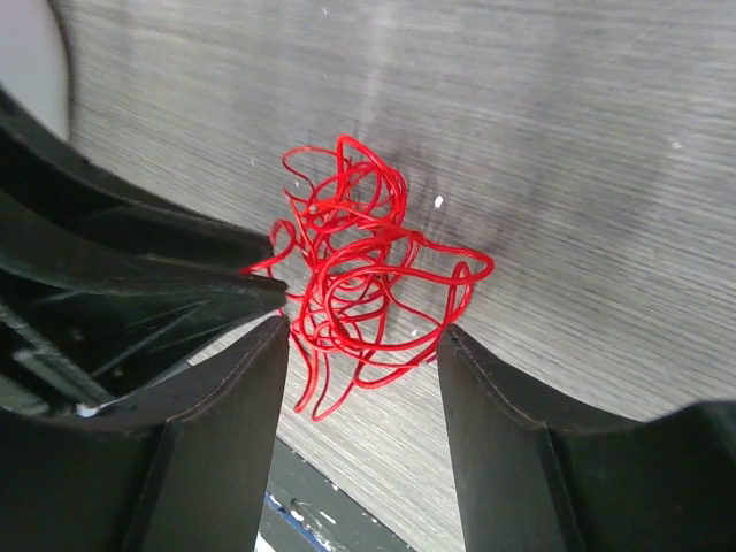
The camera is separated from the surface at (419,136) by 7in.
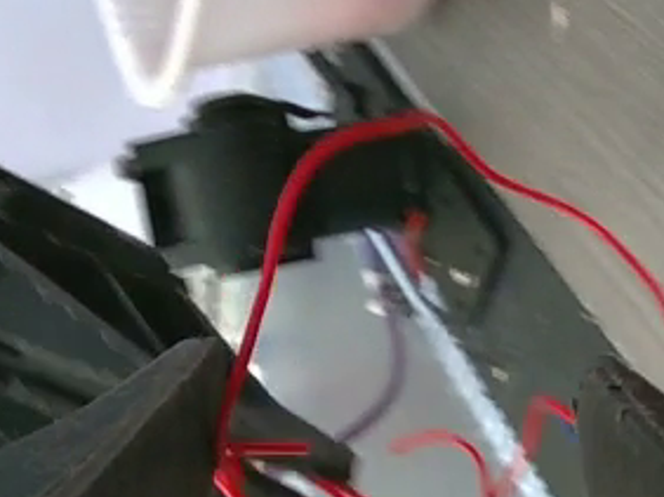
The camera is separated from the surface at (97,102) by 31in.
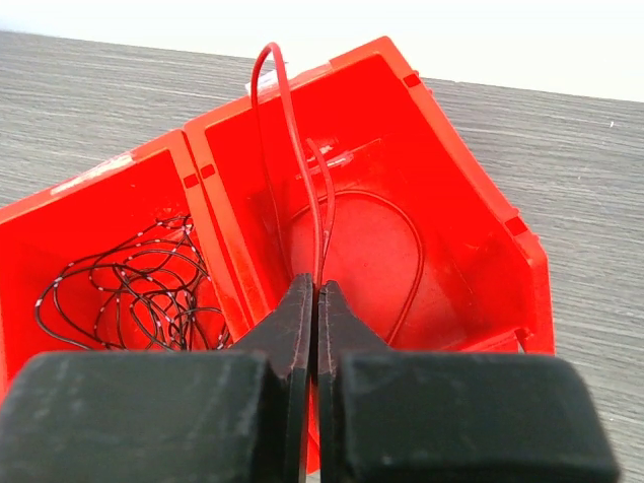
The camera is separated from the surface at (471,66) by 12in.
